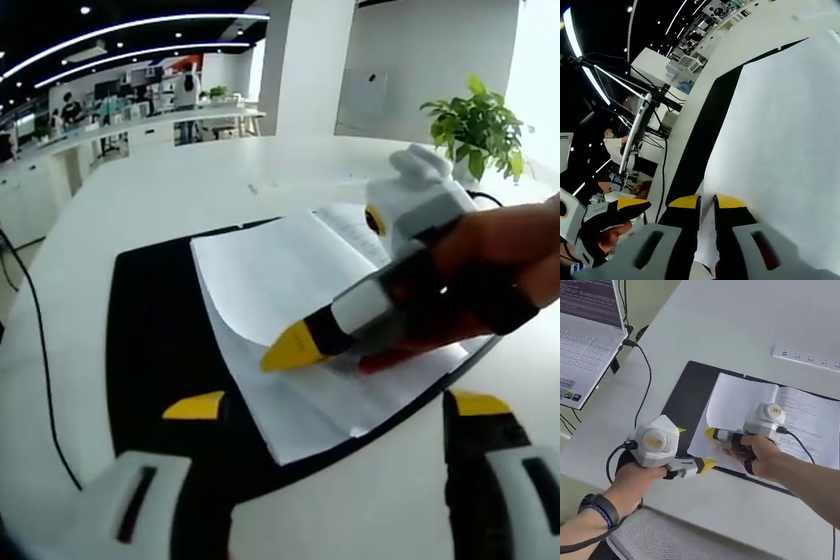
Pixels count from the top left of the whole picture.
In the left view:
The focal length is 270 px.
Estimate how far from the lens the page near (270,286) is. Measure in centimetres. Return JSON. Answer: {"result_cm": 28.1}
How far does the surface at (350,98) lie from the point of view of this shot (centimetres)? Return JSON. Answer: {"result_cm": 292.4}
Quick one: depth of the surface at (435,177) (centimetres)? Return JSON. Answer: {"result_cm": 15.2}
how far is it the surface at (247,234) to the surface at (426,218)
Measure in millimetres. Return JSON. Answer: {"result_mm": 253}
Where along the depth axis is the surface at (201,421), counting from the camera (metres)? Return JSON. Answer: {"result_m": 0.084}
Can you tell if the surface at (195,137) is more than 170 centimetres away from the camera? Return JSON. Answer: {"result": true}
